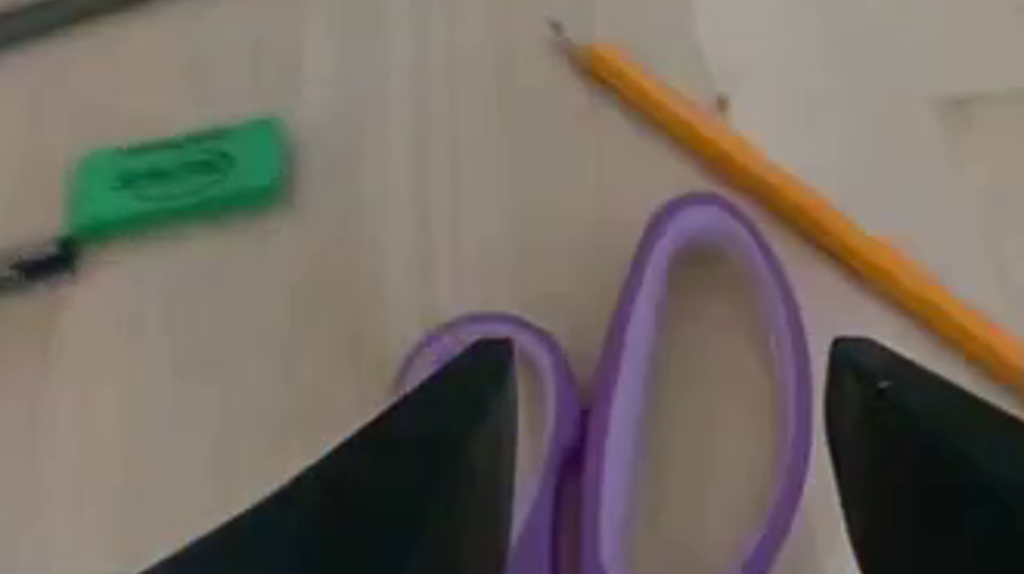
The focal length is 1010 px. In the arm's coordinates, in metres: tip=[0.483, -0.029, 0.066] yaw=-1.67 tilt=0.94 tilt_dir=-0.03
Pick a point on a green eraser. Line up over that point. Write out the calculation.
Green eraser: pixel (175, 175)
Spot straight below the gripper: (674, 551)
Error right in the picture ≈ -0.103 m
Error up in the picture ≈ 0.078 m
Picture right, in the arm's axes = (cos(yaw), sin(yaw)) = (cos(-1.67), sin(-1.67)) = (-0.099, -0.995)
Picture up, in the arm's axes = (-sin(yaw), cos(yaw)) = (0.995, -0.099)
Move = error right × picture right + error up × picture up = -0.103 × (-0.099, -0.995) + 0.078 × (0.995, -0.099) = (0.088, 0.095) m
New position = tip + move = (0.483, -0.029) + (0.088, 0.095) = (0.571, 0.066) m
Length of the move = √(0.088² + 0.095²) = 0.129 m
Lined up already (within 0.02 m)? 0.129 ≥ 0.02, so no
